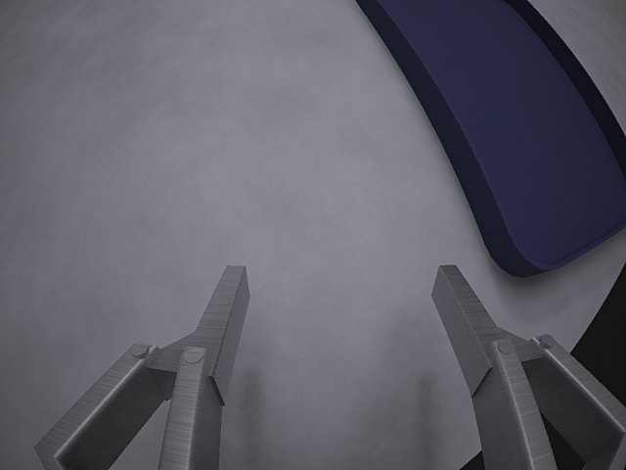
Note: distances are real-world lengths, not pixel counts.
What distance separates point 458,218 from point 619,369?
5.175 ft

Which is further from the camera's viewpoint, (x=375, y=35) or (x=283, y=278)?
(x=375, y=35)

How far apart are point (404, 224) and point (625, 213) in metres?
0.192

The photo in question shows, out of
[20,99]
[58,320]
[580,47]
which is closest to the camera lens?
[58,320]

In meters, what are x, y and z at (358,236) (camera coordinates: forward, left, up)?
(0.146, -0.021, -0.001)

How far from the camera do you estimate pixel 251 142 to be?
157 millimetres

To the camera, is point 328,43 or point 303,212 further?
point 328,43

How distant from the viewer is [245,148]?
0.511 feet

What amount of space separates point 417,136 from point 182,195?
12.7 centimetres

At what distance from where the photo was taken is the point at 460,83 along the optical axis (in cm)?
17.3

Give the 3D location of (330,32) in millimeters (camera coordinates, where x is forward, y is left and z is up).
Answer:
(183, -11, 135)

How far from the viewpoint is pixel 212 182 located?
150 mm

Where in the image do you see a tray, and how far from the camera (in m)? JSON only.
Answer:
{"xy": [513, 124], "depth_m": 0.167}

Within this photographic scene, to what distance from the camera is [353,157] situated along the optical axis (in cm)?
15.7

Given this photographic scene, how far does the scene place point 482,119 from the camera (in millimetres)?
166

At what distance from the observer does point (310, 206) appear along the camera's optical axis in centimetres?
14.9

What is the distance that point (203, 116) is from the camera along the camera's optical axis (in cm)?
16.1

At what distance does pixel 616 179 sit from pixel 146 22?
38.7 cm
